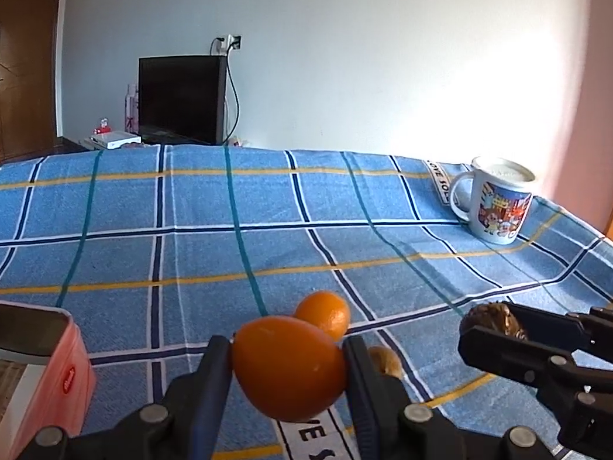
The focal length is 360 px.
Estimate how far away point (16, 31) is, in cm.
250.2
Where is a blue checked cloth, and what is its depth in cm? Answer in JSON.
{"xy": [161, 247], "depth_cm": 31.8}
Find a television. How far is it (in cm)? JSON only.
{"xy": [180, 91], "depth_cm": 162.5}
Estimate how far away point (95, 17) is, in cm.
235.8
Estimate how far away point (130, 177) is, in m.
0.361
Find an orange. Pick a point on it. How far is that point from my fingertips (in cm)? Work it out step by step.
Where the fingertips would meet: pixel (285, 348), depth: about 13.1 cm
Orange: pixel (290, 371), depth: about 10.4 cm
Forward = object depth - fingertip depth = 10.4 - 13.1 = -2.7 cm
Right of the fingertips: about 0.2 cm
Down from the fingertips: about 0.0 cm
Total distance = sqrt(forward^2 + right^2 + down^2) = sqrt((-2.7)^2 + 0.2^2 + 0.0^2) = 2.7 cm
